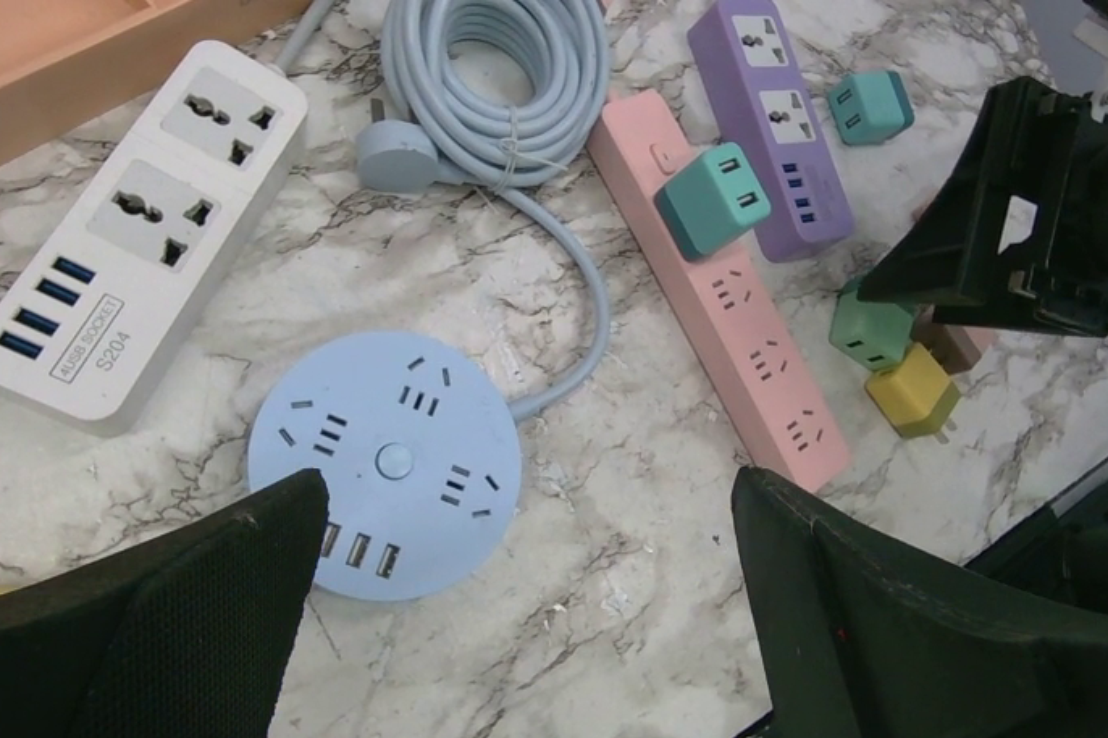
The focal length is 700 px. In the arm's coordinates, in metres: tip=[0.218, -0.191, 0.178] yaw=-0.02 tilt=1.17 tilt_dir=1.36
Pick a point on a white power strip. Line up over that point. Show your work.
White power strip: pixel (75, 346)
Where the gripper would land: (397, 527)
Error right in the image ~ -0.115 m
Error up in the image ~ 0.058 m
Image right, in the arm's axes = (cos(yaw), sin(yaw)) = (cos(-0.02), sin(-0.02)) = (1.000, -0.020)
Image up, in the arm's axes = (-sin(yaw), cos(yaw)) = (0.020, 1.000)
Move = error right * image right + error up * image up = -0.115 * (1.000, -0.020) + 0.058 * (0.020, 1.000) = (-0.114, 0.060) m
Goal = tip + move = (0.218, -0.191) + (-0.114, 0.060) = (0.104, -0.131) m
Length of the move = sqrt((-0.114)**2 + 0.060**2) = 0.129 m
Lined up before the move (within 0.02 m)? 0.129 >= 0.02, so no
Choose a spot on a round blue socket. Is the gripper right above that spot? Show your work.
Round blue socket: pixel (383, 412)
Where the gripper would land: (397, 527)
Error right in the image ~ -0.008 m
Error up in the image ~ 0.045 m
Image right, in the arm's axes = (cos(yaw), sin(yaw)) = (cos(-0.02), sin(-0.02)) = (1.000, -0.020)
Image up, in the arm's axes = (-sin(yaw), cos(yaw)) = (0.020, 1.000)
Move = error right * image right + error up * image up = -0.008 * (1.000, -0.020) + 0.045 * (0.020, 1.000) = (-0.007, 0.045) m
Goal = tip + move = (0.218, -0.191) + (-0.007, 0.045) = (0.211, -0.146) m
Length of the move = sqrt((-0.007)**2 + 0.045**2) = 0.046 m
Lined up (within 0.02 m)? 0.046 >= 0.02, so no
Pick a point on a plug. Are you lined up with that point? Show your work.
Plug: pixel (711, 202)
Where the gripper would land: (397, 527)
Error right in the image ~ 0.129 m
Error up in the image ~ 0.150 m
Image right, in the arm's axes = (cos(yaw), sin(yaw)) = (cos(-0.02), sin(-0.02)) = (1.000, -0.020)
Image up, in the arm's axes = (-sin(yaw), cos(yaw)) = (0.020, 1.000)
Move = error right * image right + error up * image up = 0.129 * (1.000, -0.020) + 0.150 * (0.020, 1.000) = (0.132, 0.147) m
Goal = tip + move = (0.218, -0.191) + (0.132, 0.147) = (0.350, -0.044) m
Length of the move = sqrt(0.132**2 + 0.147**2) = 0.198 m
Lined up (within 0.02 m)? 0.198 >= 0.02, so no
